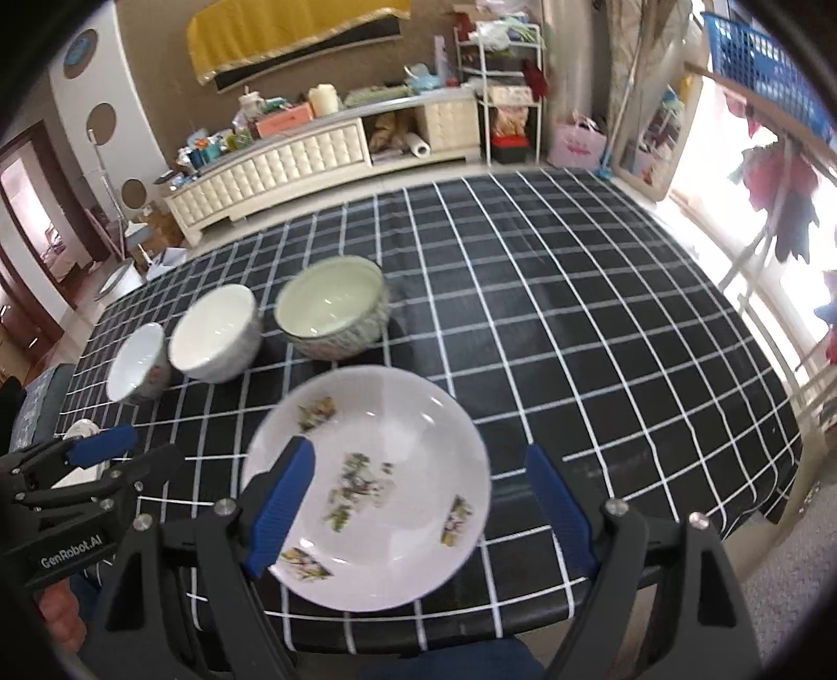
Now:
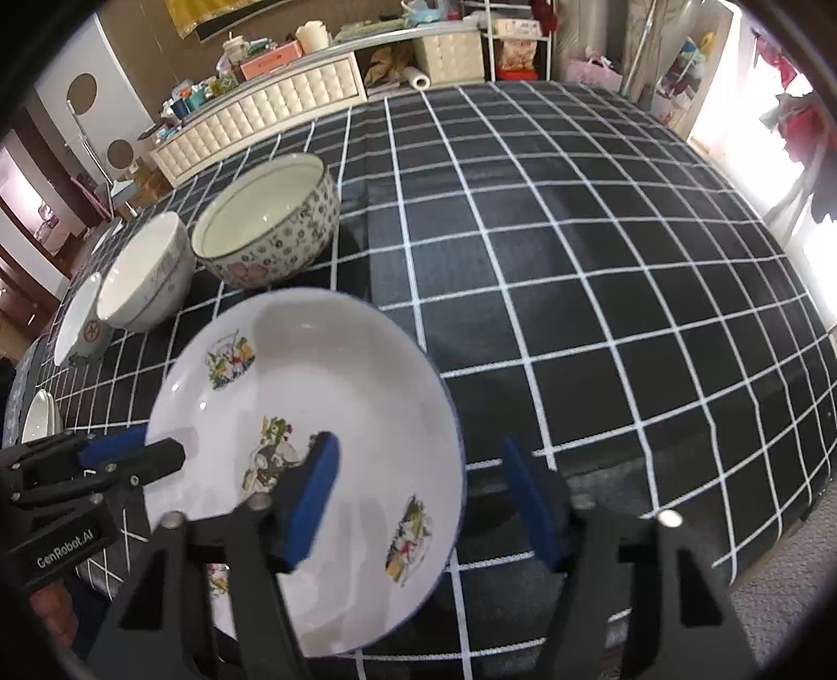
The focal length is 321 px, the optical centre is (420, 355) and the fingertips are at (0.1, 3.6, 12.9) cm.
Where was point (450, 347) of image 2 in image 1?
[473, 404]
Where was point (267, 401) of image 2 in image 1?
[347, 441]
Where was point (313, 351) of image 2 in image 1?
[382, 408]
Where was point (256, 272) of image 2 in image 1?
[336, 351]
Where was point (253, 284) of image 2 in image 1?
[329, 358]
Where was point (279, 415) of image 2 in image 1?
[357, 451]
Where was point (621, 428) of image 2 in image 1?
[585, 451]
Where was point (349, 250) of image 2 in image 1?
[396, 334]
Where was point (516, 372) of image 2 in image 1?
[516, 419]
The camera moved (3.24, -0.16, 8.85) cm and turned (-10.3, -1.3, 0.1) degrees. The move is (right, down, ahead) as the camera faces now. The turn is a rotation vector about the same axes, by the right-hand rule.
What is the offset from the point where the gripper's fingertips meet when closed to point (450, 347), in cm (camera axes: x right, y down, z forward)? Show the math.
Same point in image 1: (473, 404)
Lens distortion: too large to triangulate
Depth ≈ 16.5 cm
Right of the camera = (x − centre x) × depth ÷ focal length = (450 − 420) × 16.5 ÷ 321 = 1.5 cm
Down from the camera = (y − centre y) × depth ÷ focal length = (347 − 355) × 16.5 ÷ 321 = -0.4 cm
Offset = (right, down, depth) − fingertips = (1.5, -0.4, 16.5) − (0.1, 3.6, 12.9) = (1.4, -4.0, 3.6) cm
Between the fingers? no
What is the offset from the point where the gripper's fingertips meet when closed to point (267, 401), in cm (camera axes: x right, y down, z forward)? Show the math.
Same point in image 1: (347, 441)
Lens distortion: too large to triangulate
Depth ≈ 15.9 cm
Right of the camera ≈ -8.3 cm
Down from the camera ≈ 2.5 cm
Offset = (right, down, depth) − fingertips = (-8.3, 2.5, 15.9) − (0.1, 3.6, 12.9) = (-8.4, -1.1, 3.0) cm
Between the fingers? no
